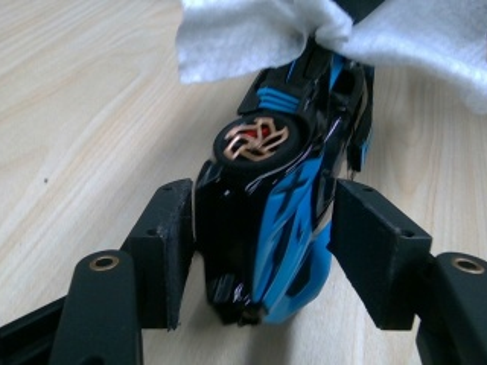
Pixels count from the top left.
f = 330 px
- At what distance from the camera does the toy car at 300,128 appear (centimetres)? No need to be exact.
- 9 centimetres
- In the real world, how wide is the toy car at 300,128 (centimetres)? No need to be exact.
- 4 centimetres
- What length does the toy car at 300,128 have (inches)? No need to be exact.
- 3 inches
